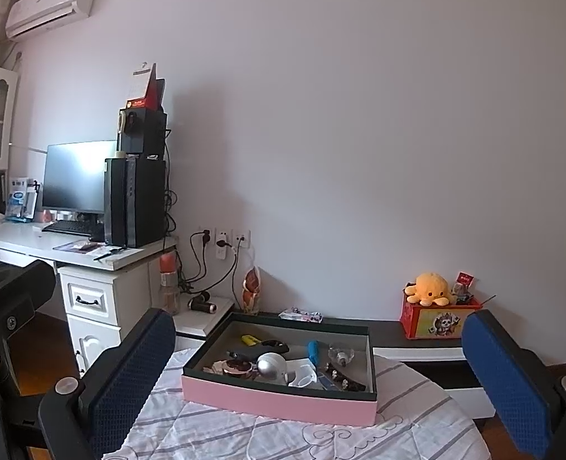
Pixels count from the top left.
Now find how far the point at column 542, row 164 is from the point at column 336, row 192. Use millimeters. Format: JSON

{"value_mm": 1066}

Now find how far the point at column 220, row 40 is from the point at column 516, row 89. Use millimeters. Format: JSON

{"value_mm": 1499}

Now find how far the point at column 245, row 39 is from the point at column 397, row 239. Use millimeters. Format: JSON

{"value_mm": 1194}

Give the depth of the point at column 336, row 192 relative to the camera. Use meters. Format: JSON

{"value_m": 1.498}

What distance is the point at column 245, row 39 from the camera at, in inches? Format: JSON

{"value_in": 58.3}

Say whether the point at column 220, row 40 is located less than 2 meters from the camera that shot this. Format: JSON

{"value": true}

